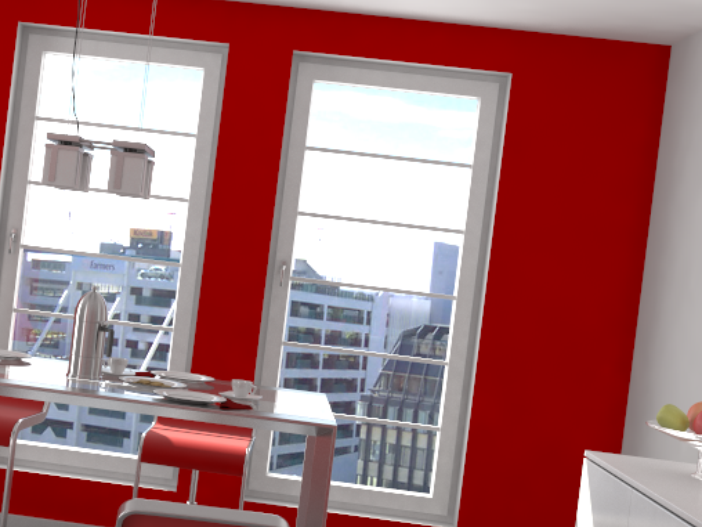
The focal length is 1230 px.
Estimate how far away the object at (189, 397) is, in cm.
352.8
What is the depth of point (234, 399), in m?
3.69
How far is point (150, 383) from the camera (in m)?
3.76
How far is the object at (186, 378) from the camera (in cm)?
405.0
